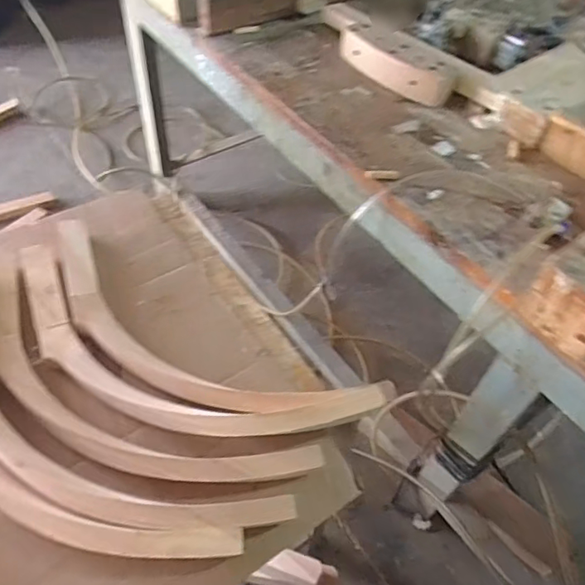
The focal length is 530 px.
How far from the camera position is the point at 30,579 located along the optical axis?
62.1cm

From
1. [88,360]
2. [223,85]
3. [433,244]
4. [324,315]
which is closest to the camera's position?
[88,360]

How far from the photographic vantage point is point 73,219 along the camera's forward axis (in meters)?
1.00

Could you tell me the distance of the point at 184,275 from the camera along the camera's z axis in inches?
37.14

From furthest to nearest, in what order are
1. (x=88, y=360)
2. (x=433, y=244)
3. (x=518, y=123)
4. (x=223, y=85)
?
(x=223, y=85)
(x=518, y=123)
(x=433, y=244)
(x=88, y=360)

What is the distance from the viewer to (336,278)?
1.84 meters

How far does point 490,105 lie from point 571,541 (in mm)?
1005

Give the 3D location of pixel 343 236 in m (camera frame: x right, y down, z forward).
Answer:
(0.171, -0.188, 1.789)

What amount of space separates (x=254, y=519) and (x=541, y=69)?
3.470ft

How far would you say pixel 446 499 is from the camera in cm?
118.5

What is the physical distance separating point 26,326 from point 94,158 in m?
1.69

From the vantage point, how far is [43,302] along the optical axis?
846 mm

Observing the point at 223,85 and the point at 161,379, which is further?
the point at 223,85

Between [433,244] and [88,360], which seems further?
[433,244]

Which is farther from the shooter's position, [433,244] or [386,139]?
[386,139]

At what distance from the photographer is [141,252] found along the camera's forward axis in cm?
96.5

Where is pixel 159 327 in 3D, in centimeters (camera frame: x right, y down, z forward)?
(-21.6, 5.7, 86.1)

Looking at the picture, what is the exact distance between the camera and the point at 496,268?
0.77 metres

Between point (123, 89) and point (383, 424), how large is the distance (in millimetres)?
2141

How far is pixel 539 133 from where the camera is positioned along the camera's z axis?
96.2cm

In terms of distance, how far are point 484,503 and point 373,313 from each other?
68.7cm

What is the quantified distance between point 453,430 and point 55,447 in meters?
0.71

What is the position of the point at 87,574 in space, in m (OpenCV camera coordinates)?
(-0.241, 0.331, 0.621)
